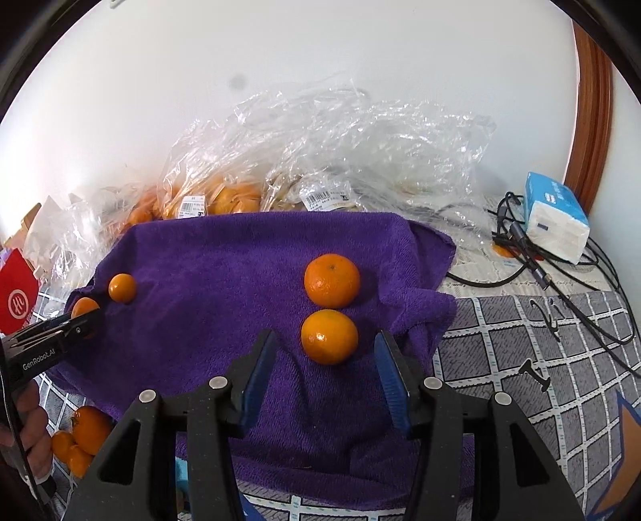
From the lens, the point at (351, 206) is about 238 mm away.
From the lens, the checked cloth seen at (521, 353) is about 131 mm away.
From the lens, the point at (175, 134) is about 312 mm away.
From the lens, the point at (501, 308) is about 162 mm away.
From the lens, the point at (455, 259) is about 214 mm away.
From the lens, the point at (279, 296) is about 195 mm away.
